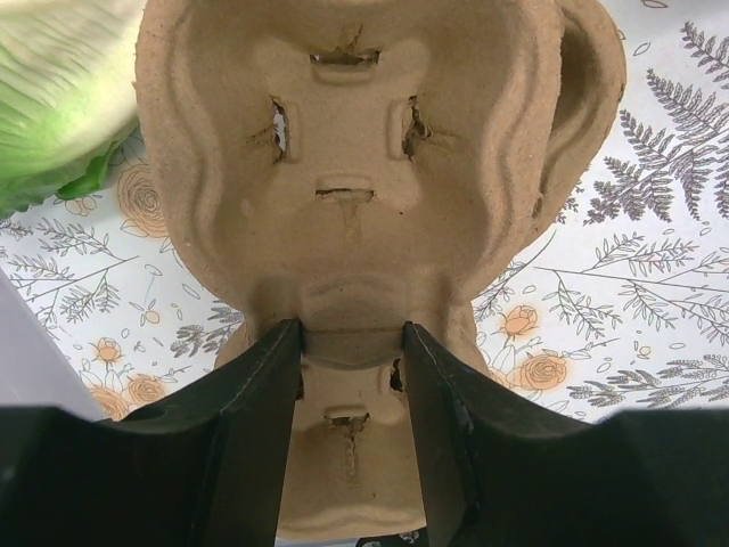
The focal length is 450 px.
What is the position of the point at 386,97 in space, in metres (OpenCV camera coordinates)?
(0.011, -0.063, 0.155)

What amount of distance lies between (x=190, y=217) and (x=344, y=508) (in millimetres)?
130

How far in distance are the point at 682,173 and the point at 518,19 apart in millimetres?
147

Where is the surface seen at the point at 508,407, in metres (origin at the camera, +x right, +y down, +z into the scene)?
(0.027, 0.023, 0.079)

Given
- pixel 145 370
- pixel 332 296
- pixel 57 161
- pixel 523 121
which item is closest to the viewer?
pixel 523 121

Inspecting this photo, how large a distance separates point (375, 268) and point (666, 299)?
0.185m

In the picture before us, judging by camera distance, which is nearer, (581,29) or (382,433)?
(581,29)

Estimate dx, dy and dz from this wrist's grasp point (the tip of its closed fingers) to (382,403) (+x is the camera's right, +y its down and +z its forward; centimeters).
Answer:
(1.2, 3.2, 2.6)

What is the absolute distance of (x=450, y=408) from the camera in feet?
0.268

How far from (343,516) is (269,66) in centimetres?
16.9

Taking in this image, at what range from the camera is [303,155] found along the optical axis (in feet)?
0.524

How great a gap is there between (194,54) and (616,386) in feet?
0.907

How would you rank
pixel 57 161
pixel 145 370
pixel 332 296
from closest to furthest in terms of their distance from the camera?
pixel 332 296, pixel 57 161, pixel 145 370

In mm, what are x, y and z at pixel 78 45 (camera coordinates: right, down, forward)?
(-88, -74, 140)

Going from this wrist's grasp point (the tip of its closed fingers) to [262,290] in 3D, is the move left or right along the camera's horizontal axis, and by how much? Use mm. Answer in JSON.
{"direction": "left", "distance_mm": 28}

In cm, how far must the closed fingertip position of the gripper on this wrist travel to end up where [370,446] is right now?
6.1

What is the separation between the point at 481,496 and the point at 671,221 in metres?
0.215

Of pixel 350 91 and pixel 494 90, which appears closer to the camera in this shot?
pixel 494 90

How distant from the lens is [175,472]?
0.173 ft

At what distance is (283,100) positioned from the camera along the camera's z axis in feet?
0.493

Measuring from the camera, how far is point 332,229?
153 mm

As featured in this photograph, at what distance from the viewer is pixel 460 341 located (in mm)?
149

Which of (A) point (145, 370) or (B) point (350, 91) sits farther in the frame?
(A) point (145, 370)

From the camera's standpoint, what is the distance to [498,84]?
12.2 cm

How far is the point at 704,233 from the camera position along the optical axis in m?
0.218

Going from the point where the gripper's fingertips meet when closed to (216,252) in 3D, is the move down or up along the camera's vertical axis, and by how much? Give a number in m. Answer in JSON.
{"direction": "up", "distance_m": 0.025}

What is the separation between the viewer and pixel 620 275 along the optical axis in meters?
0.233
